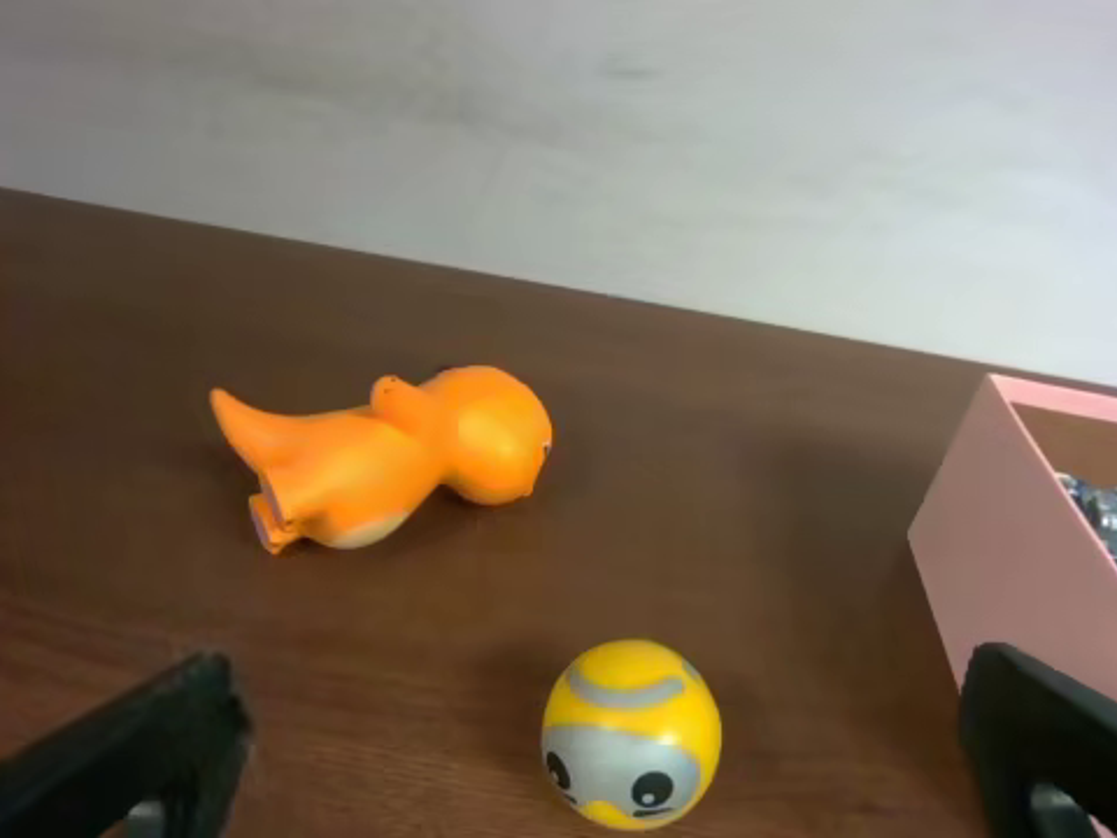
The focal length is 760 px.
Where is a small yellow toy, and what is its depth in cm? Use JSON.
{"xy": [631, 734], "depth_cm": 22.0}
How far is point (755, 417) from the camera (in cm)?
49.4
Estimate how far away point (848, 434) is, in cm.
49.2
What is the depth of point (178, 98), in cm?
57.8
